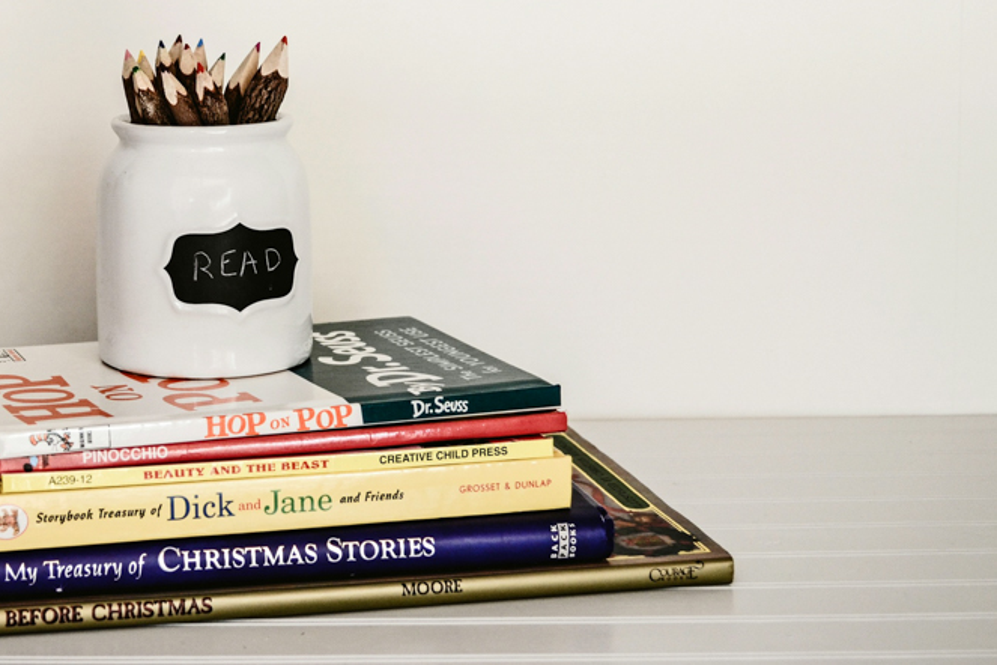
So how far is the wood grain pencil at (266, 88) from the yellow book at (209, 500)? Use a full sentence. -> The direct distance between the wood grain pencil at (266, 88) and the yellow book at (209, 500) works out to 7 in.
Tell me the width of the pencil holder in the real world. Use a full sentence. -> From the image, the width of the pencil holder is estimated at 4 in.
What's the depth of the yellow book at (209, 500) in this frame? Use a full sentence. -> The distance between the lens and the yellow book at (209, 500) is 28 in.
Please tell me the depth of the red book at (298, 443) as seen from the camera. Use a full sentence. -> The camera depth at the red book at (298, 443) is 29 in.
